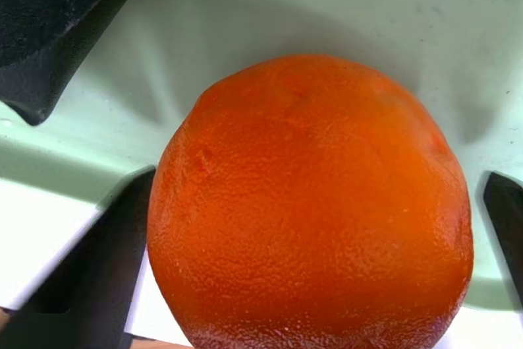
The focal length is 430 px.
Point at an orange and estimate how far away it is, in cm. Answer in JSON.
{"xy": [311, 249], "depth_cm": 6.7}
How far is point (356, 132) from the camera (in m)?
0.072
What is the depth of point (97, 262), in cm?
8.3
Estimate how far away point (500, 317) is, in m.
0.210
